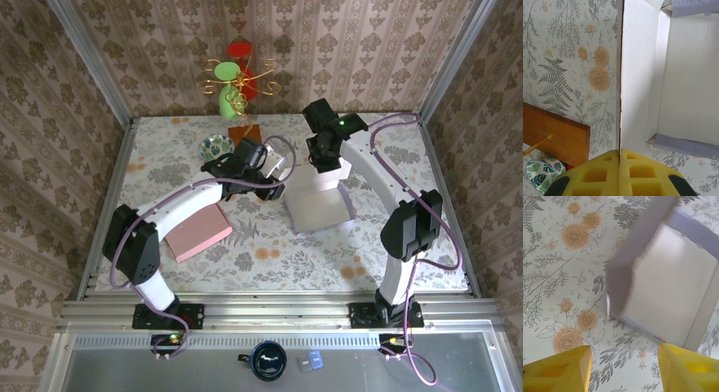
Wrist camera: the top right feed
Measured from the camera, the closer of the paper box @ (x=701, y=82) and the wooden block @ (x=550, y=131) is the paper box.
The distance from the leaf-patterned dish @ (x=540, y=173) to the wooden block @ (x=550, y=131) is 15.1 centimeters.
The estimated distance from the paper box @ (x=701, y=82) to the surface at (x=561, y=18) is 25.9 centimeters.
The photo places the surface at (x=550, y=88) at a depth of 35.0 centimeters.
From the viewpoint of this photo, the leaf-patterned dish @ (x=540, y=173) is 42.9 centimeters away.
The range from the camera to the surface at (x=523, y=121) is 39.7 centimeters.
